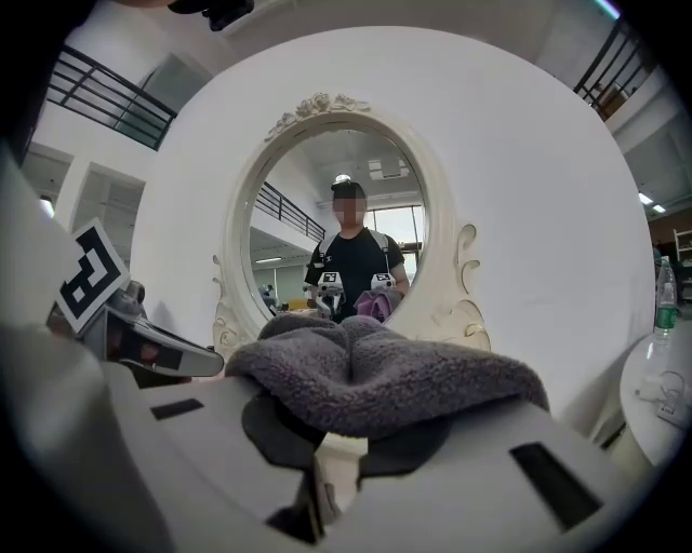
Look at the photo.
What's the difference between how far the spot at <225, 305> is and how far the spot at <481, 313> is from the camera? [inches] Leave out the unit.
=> 5.4
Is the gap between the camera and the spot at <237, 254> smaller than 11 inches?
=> no
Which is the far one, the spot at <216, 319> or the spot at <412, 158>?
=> spot at <216, 319>
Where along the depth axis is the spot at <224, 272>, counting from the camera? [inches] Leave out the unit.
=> 14.4
